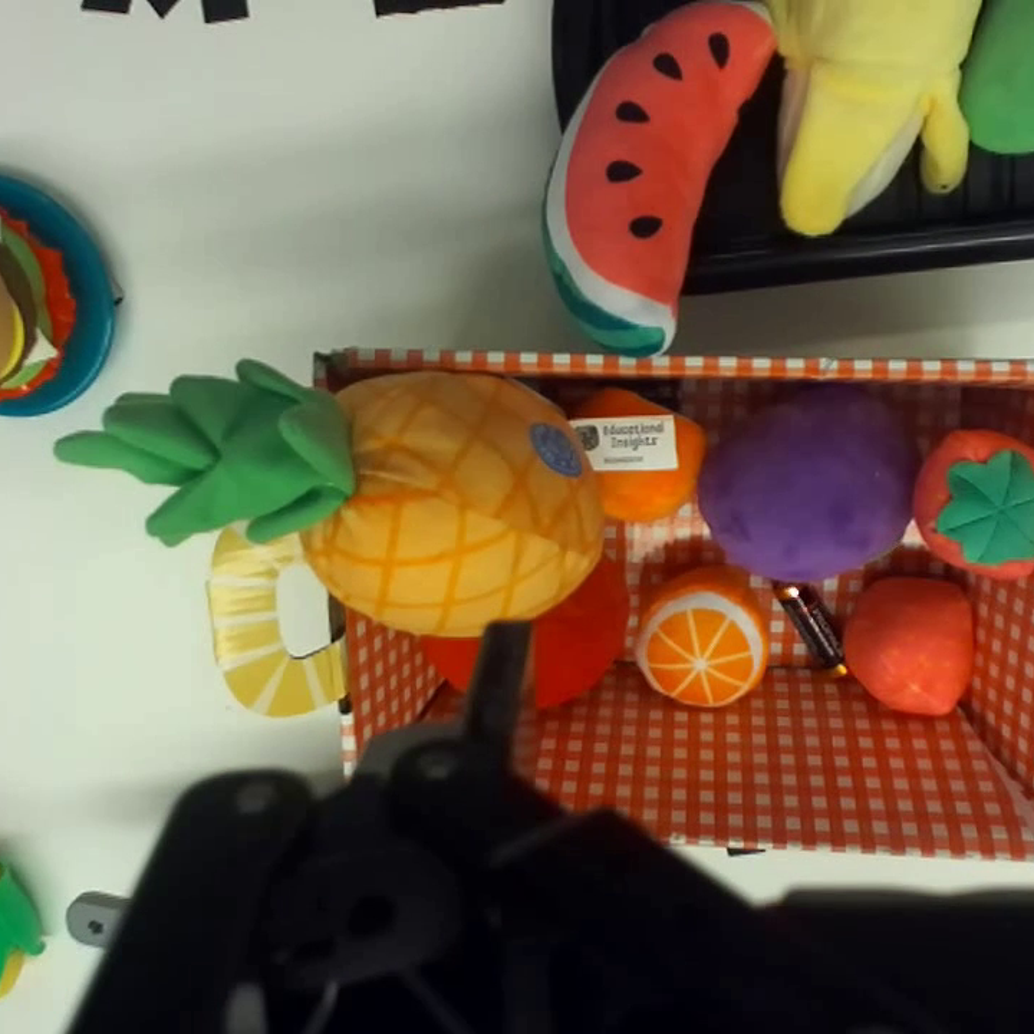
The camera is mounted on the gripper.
**Question:** How wide is the purple toy located at (812,468), so I know how far to open the claw?
**Answer:** 7.9 cm

**Question:** Give me the range from the camera to the purple toy located at (812,468).
**Answer:** 37.3 cm

**Question:** If I drew a straight line from the purple toy located at (812,468) to the box located at (812,770), how long would it be?
**Answer:** 12.5 cm

**Question:** distance the pineapple located at (422,476) and the watermelon slice located at (652,124)
**Answer:** 13.5 cm

